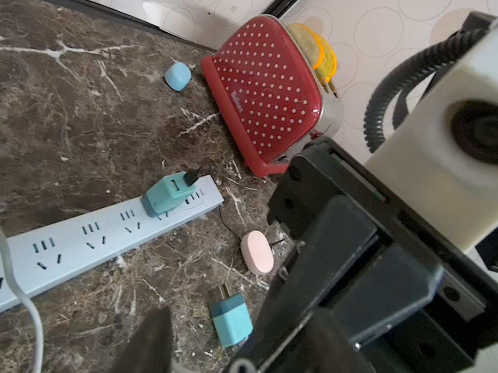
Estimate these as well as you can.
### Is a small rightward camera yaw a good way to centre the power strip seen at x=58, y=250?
no

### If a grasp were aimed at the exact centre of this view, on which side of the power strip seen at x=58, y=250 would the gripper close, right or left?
right

